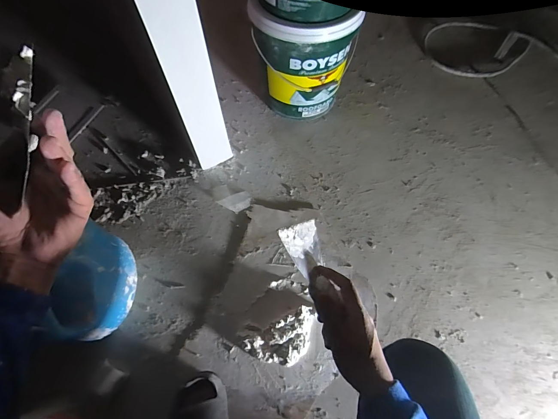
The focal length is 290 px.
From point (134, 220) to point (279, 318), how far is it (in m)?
0.504

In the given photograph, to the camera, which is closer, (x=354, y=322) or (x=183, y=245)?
(x=354, y=322)

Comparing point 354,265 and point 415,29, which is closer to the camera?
point 354,265

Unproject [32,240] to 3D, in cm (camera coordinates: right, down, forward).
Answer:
(-22.8, 2.8, 26.6)

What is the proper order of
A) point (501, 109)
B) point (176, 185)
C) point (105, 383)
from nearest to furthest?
1. point (105, 383)
2. point (176, 185)
3. point (501, 109)

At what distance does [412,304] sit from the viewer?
0.732 meters

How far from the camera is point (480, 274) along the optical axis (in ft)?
2.511

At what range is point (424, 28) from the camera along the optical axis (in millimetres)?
1218

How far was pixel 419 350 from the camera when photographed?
46.3cm

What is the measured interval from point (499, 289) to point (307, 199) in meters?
0.561

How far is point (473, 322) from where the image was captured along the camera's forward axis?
28.27 inches

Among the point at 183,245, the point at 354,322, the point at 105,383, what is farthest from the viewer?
the point at 183,245

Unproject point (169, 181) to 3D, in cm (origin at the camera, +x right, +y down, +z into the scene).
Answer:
(-33.7, -8.7, 88.8)

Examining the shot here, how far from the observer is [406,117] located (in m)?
1.016

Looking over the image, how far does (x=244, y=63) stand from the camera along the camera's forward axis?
1.076 metres

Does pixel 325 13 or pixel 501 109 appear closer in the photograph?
pixel 325 13

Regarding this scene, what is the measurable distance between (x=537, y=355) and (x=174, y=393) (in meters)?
0.853

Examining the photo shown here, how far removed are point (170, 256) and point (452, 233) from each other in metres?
0.800

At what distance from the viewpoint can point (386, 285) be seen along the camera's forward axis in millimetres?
748

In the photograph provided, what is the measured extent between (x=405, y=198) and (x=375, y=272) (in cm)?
25.9

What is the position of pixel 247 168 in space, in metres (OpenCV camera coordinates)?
(-0.098, -0.128, 0.910)

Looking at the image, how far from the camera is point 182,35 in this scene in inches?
21.67

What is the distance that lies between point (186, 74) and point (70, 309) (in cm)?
51.9
